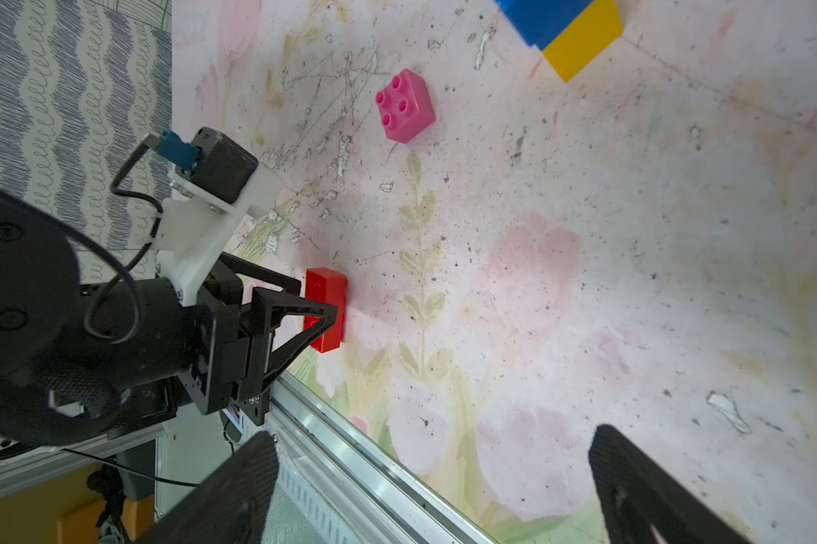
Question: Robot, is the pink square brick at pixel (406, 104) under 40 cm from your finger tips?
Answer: yes

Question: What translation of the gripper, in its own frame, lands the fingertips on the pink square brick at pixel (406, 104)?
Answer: left by 1.7 cm / up by 7.7 cm / forward by 16.9 cm

